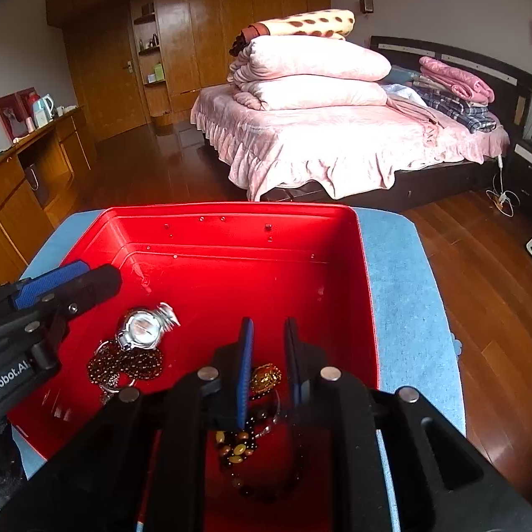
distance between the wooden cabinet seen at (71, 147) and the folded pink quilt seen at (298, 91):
172.6 centimetres.
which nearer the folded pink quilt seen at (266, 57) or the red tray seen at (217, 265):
The red tray.
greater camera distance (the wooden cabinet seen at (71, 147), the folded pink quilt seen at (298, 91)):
The wooden cabinet.
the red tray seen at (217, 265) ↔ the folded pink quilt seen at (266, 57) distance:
84.2 centimetres.
